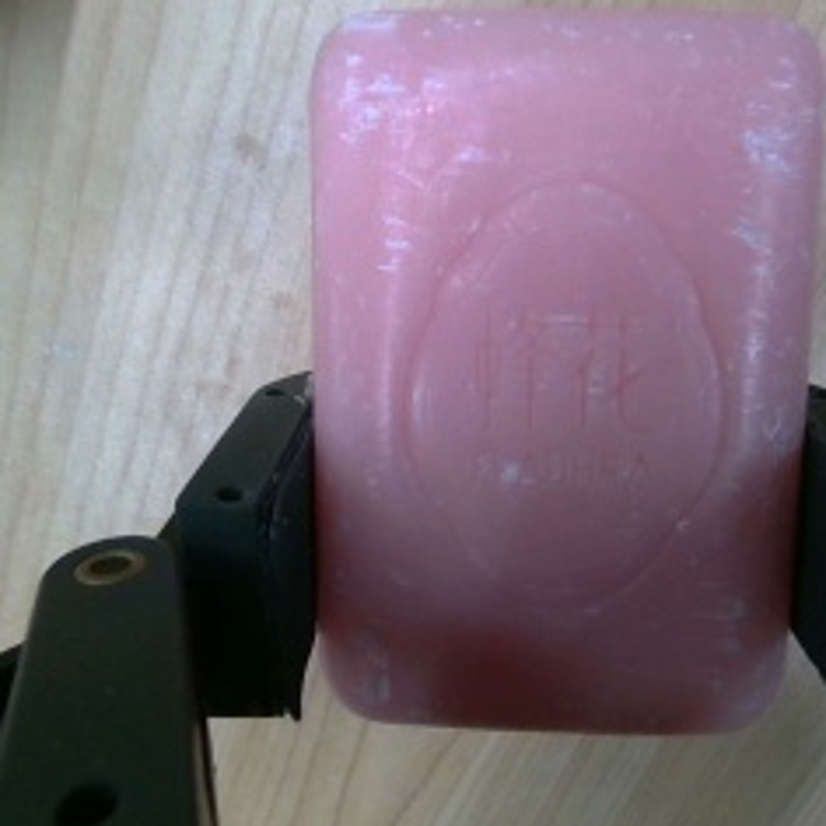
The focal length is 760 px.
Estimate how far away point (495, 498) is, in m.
0.07
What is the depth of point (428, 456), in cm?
7.4
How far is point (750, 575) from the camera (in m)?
0.08
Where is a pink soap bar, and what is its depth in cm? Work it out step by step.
Pixel: (568, 155)
Endpoints: (316, 371), (806, 371)
Span in the image = 806 - 316 = 490 px
Real span ≈ 4.8 cm
Distance = focal length * real span / span in the image = 760 * 4.8 / 490 = 7.4 cm
